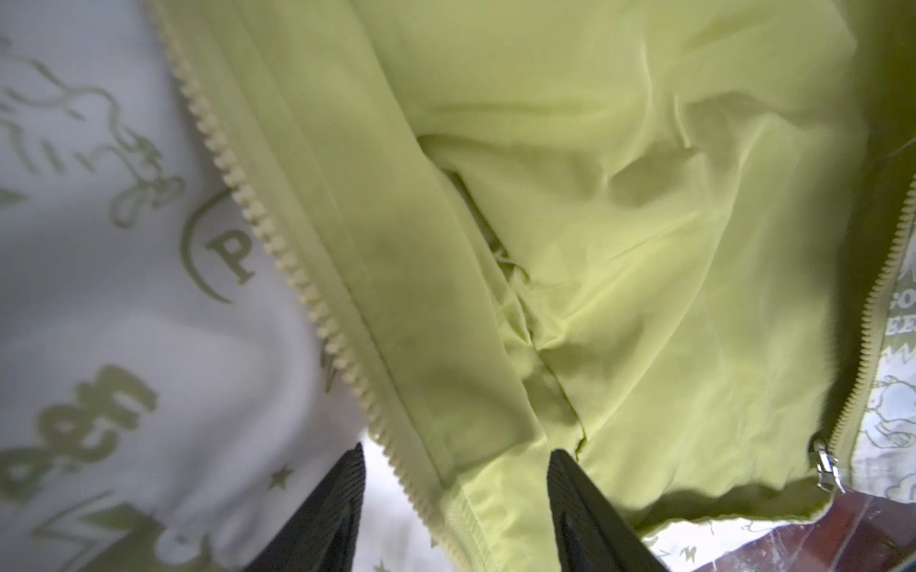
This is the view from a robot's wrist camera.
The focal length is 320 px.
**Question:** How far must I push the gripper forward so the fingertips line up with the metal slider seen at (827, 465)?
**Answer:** 69 millimetres

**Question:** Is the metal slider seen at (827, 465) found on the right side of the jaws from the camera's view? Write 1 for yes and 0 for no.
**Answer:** 1

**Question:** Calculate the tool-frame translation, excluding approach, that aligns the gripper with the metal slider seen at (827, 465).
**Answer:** right by 235 millimetres / down by 98 millimetres

